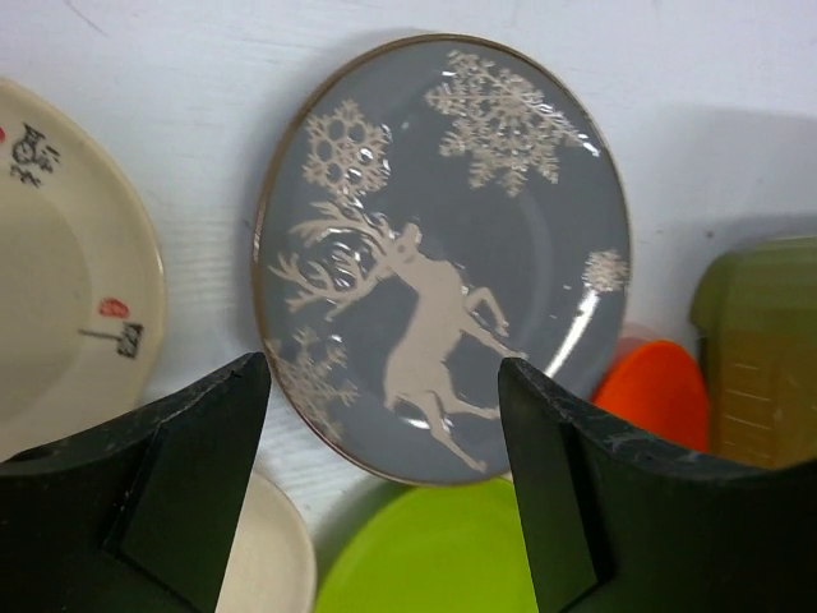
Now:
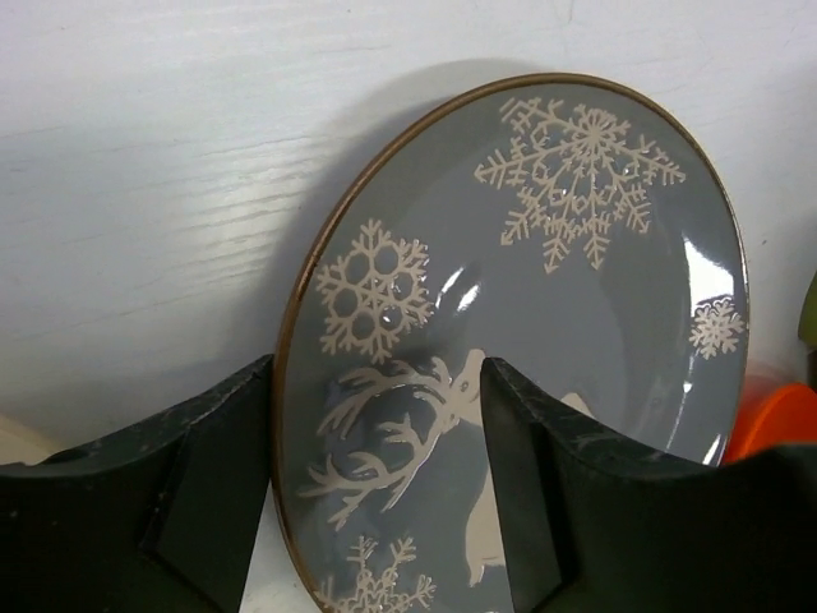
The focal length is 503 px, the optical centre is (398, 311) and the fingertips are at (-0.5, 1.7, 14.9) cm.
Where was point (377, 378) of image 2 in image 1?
[338, 215]
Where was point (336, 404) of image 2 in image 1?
[306, 219]
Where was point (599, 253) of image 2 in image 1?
[516, 185]
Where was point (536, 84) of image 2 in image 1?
[474, 44]
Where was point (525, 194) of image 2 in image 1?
[462, 123]
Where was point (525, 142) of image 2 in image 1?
[464, 85]
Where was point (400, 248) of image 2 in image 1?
[367, 129]
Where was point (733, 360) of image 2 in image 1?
[616, 297]
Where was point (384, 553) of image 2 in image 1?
[321, 348]
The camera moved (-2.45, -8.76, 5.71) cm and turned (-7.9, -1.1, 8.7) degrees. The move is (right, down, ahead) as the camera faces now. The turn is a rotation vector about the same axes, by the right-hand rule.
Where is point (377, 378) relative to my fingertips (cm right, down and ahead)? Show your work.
In image 1: (338, 215)
Lens distortion: small
Without the rotation = (338, 215) rotated by (7.9, 1.1, -8.7) degrees = (326, 151)
Parallax in y = 151 - 378 = -227 px
Pixels from centre = 151 - 311 = -160 px
Depth = (focal length * move down - pixels from centre * move ahead) / parallax = (503 * (-8.76) - (-160) * 5.71) / (-227) = (-4406.28 - (-913.6)) / (-227) = -3492.68 / (-227) = 15.4 cm
Right of the camera = (x - centre x) * depth / focal length = (377 - 398) * 15.4 / 503 = -0.6 cm
Down from the camera = (y - centre y) * depth / focal length = (378 - 311) * 15.4 / 503 = 2.1 cm
Offset = (right, down, depth) - fingertips = (-0.6, 2.1, 15.4) - (-0.5, 1.7, 14.9) = (-0.1, 0.4, 0.5) cm
Between the fingers? yes
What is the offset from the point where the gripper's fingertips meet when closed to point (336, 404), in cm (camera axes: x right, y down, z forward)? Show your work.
In image 1: (306, 219)
Lens distortion: small
Without the rotation = (306, 219) rotated by (7.9, 1.1, -8.7) degrees = (294, 161)
Parallax in y = 161 - 404 = -243 px
Pixels from centre = 161 - 311 = -150 px
Depth = (focal length * move down - pixels from centre * move ahead) / parallax = (503 * (-8.76) - (-150) * 5.71) / (-243) = (-4406.28 - (-856.5)) / (-243) = -3549.78 / (-243) = 14.6 cm
Right of the camera = (x - centre x) * depth / focal length = (336 - 398) * 14.6 / 503 = -1.8 cm
Down from the camera = (y - centre y) * depth / focal length = (404 - 311) * 14.6 / 503 = 2.7 cm
Offset = (right, down, depth) - fingertips = (-1.8, 2.7, 14.6) - (-0.5, 1.7, 14.9) = (-1.3, 1.0, -0.3) cm
Between the fingers? yes
